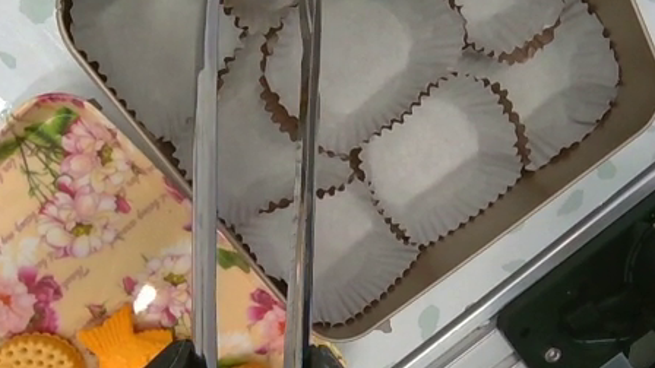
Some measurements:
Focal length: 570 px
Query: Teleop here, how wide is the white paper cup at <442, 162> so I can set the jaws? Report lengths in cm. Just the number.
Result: 7.1
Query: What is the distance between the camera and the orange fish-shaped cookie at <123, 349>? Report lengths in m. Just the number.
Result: 0.279
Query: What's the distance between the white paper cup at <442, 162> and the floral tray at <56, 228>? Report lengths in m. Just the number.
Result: 0.191
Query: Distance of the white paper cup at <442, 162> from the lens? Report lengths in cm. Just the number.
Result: 28.3
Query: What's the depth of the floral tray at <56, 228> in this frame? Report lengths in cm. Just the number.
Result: 27.1
